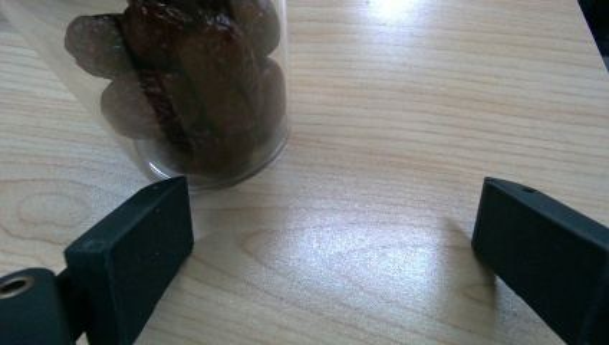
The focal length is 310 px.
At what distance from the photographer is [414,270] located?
127 millimetres

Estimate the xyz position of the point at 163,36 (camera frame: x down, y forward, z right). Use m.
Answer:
(-0.037, 0.085, -0.039)

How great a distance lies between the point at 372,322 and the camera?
0.385 feet

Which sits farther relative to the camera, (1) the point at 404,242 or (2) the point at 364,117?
(2) the point at 364,117

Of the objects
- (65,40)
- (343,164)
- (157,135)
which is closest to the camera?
(65,40)

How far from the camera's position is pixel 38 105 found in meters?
0.179

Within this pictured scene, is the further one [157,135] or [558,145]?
[558,145]

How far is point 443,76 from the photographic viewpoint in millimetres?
182

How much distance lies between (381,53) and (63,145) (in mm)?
186

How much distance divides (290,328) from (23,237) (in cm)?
12.4

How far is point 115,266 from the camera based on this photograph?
0.203ft

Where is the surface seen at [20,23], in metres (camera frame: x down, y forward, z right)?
(-0.039, 0.081, -0.074)

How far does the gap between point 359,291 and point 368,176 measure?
53 mm

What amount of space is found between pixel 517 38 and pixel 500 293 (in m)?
0.166

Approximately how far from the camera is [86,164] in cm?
15.7

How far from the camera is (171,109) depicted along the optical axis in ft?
0.340

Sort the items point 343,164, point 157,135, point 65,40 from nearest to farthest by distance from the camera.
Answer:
point 65,40 → point 157,135 → point 343,164

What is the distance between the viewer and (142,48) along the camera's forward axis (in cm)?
8.6

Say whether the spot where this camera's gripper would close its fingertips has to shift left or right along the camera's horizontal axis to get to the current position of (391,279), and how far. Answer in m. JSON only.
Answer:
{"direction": "right", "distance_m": 0.026}

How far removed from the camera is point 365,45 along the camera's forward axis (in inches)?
7.79

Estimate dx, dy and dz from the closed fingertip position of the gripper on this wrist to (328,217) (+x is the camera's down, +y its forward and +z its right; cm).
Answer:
(1.3, 2.7, 0.2)

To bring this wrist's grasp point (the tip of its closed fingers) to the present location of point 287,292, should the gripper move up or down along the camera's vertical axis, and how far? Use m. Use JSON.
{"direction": "down", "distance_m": 0.041}

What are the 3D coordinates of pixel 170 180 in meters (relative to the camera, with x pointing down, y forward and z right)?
(0.002, 0.097, -0.041)

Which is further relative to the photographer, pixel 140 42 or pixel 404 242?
pixel 404 242

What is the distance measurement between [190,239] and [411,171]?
10.3cm

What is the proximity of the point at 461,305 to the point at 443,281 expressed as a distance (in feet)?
0.035

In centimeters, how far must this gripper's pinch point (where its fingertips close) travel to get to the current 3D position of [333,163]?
4.3
